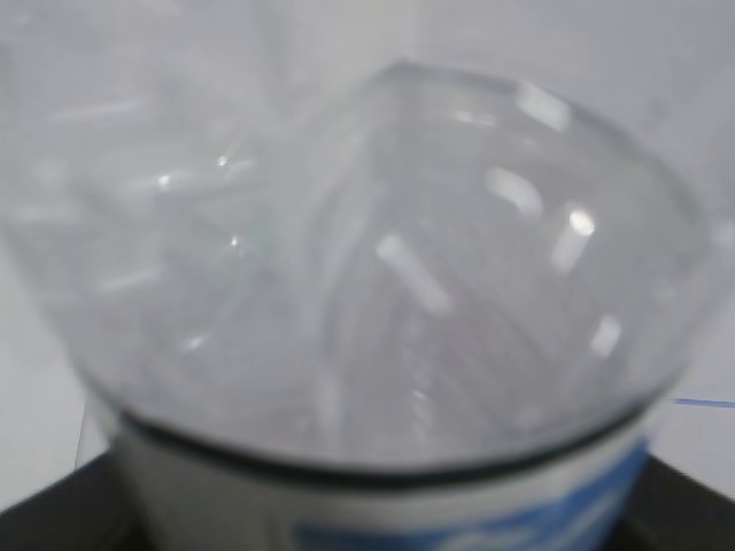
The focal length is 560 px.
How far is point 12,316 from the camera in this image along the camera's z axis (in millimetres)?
416

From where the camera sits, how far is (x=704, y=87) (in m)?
0.476

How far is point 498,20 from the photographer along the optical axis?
1.621ft

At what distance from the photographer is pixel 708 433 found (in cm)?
33.7

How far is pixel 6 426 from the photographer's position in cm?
40.8

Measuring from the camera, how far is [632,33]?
488 millimetres

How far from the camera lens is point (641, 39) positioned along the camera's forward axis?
487 mm

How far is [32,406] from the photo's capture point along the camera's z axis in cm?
41.7
